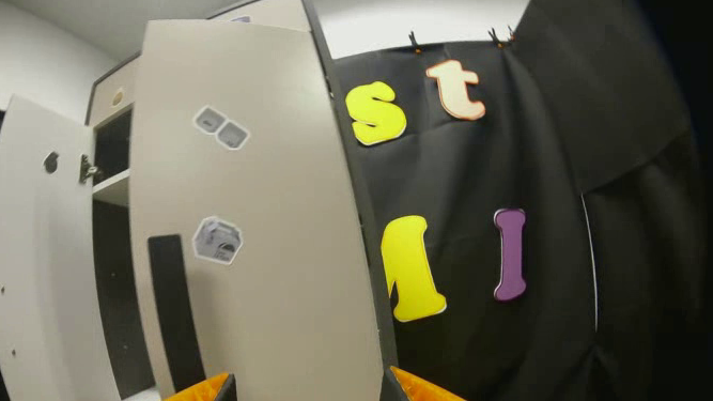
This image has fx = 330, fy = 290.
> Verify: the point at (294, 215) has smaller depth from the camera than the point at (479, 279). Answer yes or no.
yes
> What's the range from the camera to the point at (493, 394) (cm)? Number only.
77.2
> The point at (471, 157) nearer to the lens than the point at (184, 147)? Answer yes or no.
no
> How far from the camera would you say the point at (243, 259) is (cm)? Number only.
29.0
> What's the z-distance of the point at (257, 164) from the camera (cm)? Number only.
32.6
